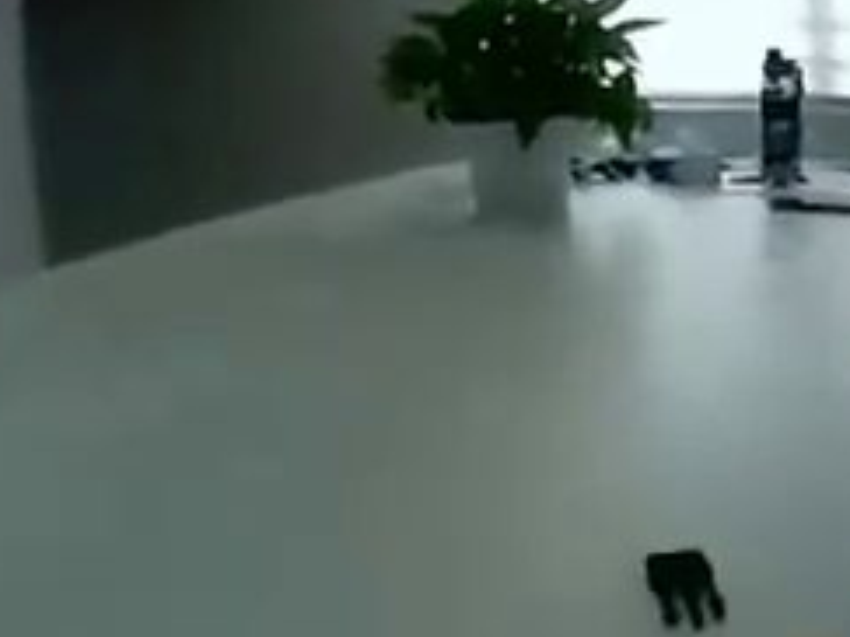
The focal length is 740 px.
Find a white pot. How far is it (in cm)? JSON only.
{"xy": [515, 180], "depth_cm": 97.0}
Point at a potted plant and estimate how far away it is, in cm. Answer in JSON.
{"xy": [526, 64], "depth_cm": 93.4}
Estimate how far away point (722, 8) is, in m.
2.106
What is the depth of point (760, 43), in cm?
210.1
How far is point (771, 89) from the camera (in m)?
1.179
